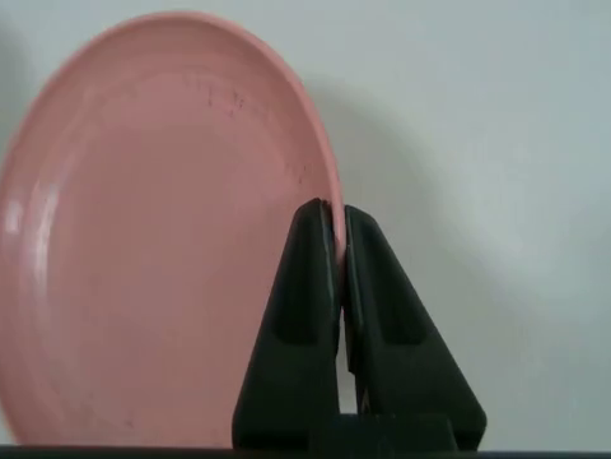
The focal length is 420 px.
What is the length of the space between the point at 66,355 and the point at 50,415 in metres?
0.02

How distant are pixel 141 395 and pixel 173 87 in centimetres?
12.4

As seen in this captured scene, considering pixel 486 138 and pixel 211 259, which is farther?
pixel 486 138

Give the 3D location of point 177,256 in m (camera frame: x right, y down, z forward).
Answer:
(-0.053, 0.011, 0.170)

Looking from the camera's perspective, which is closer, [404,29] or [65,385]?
[65,385]

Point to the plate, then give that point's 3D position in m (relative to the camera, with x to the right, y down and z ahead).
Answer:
[139,230], at (-0.071, 0.000, 0.177)

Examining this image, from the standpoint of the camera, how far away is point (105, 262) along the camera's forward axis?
0.18m

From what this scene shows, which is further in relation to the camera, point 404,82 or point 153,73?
point 404,82

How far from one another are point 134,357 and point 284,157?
0.10 metres

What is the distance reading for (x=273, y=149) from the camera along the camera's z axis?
148 millimetres

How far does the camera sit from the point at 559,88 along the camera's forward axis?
21.8 centimetres

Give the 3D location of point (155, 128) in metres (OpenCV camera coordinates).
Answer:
(-0.062, -0.042, 0.171)

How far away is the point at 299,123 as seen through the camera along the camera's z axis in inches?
5.27

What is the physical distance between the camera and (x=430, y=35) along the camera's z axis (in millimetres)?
233

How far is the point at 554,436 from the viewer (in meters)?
0.17

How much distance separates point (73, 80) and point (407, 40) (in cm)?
17.2

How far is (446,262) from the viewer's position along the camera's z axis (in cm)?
19.3

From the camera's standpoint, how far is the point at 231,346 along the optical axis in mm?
154
